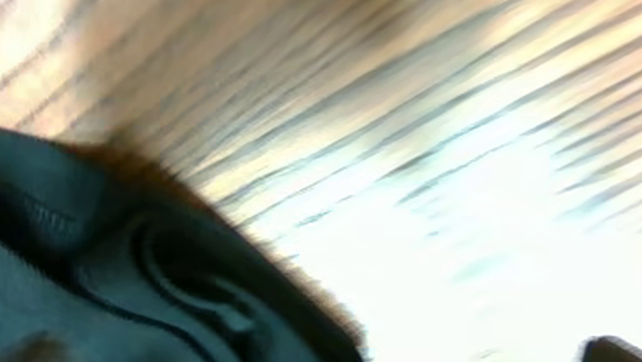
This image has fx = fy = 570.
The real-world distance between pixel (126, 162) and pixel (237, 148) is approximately 3 cm.
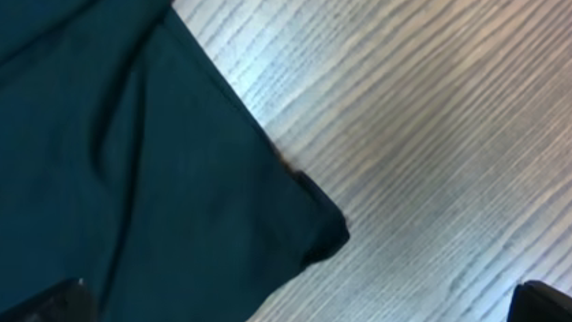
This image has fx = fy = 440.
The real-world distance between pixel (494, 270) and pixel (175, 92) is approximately 25 cm.
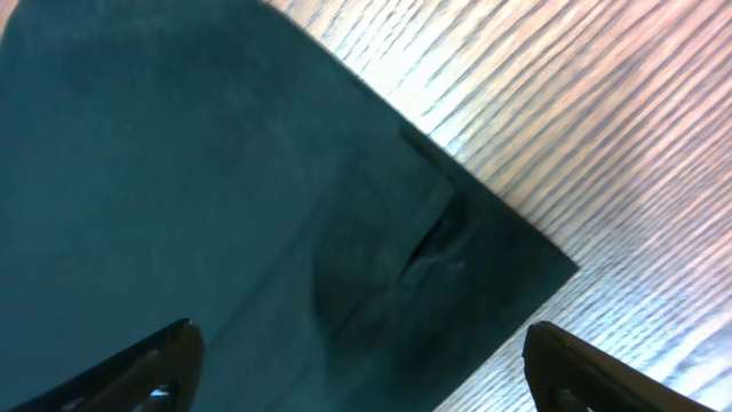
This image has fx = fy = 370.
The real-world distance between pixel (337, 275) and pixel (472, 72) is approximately 11 cm.
